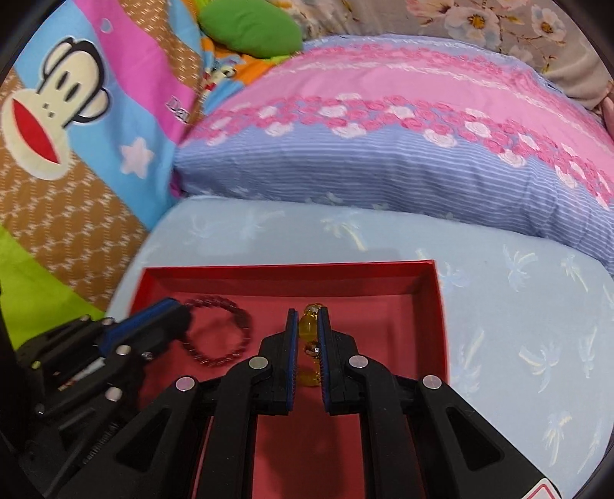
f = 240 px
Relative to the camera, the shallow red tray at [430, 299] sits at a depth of 13.1 cm.
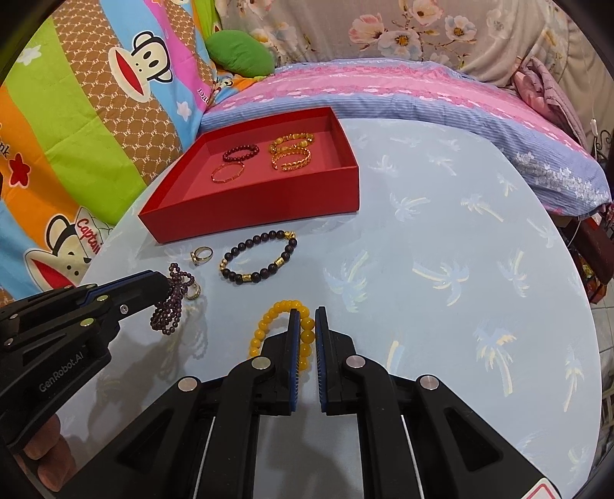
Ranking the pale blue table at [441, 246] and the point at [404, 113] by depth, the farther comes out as the point at [404, 113].
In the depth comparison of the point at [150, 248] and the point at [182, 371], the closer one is the point at [182, 371].
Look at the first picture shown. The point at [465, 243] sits 17.8 cm from the camera.
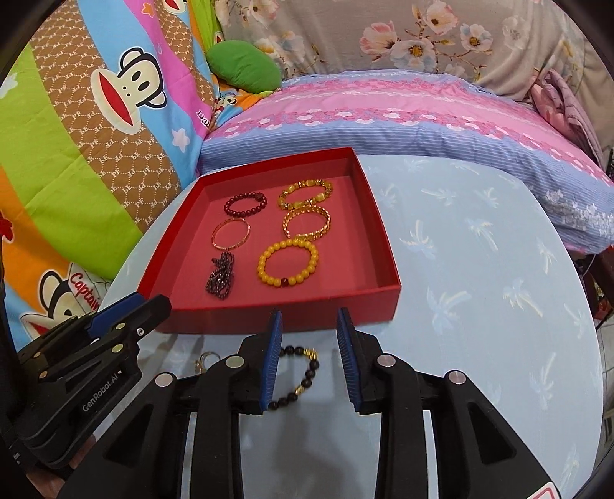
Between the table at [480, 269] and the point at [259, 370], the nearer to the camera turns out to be the point at [259, 370].
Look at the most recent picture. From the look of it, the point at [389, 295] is 15.1 cm from the camera.
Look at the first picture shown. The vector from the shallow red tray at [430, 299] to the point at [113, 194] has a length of 36.3 cm.
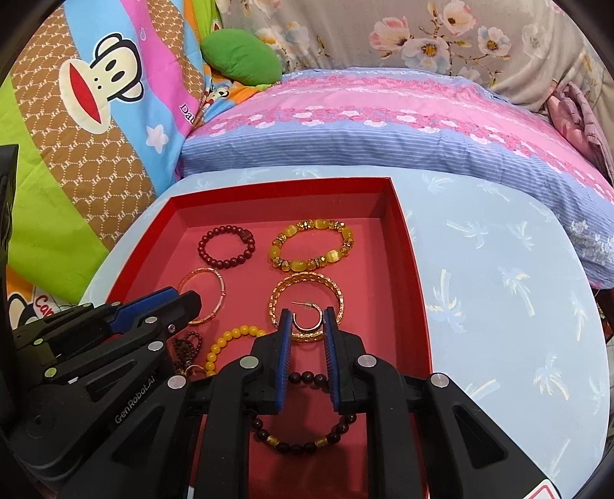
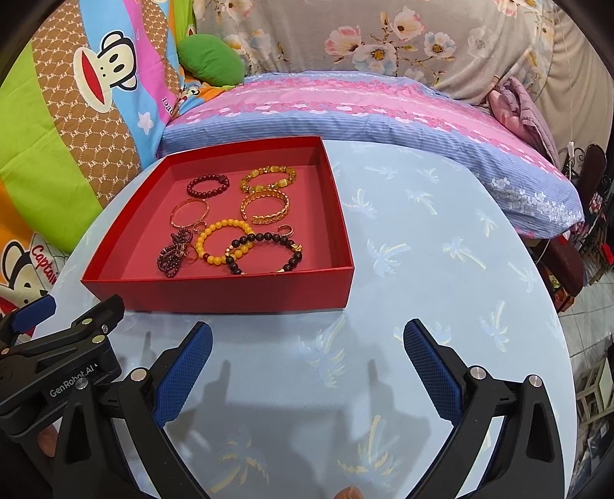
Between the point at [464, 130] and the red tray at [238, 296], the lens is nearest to the red tray at [238, 296].
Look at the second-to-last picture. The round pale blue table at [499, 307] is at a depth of 14.8 cm.
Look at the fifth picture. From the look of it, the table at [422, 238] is 23.2 cm from the camera.
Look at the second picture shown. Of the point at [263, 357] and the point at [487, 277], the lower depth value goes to the point at [263, 357].
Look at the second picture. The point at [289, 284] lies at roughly 19.2 cm from the camera.
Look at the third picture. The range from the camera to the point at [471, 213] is 24.4 cm.
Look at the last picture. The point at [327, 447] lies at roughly 11.6 cm from the camera.
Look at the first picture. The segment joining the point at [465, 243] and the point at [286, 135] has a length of 23.0 cm.
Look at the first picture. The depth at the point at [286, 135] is 26.0 cm.
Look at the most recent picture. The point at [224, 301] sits 16.3 cm from the camera.
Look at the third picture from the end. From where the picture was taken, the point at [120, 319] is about 10.7 cm away.
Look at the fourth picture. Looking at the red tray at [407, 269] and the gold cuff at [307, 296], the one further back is the gold cuff.
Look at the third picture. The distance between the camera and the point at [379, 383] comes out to 6.6 cm.
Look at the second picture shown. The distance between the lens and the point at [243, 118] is 49.5 cm.
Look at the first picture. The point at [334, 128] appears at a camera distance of 24.7 cm.
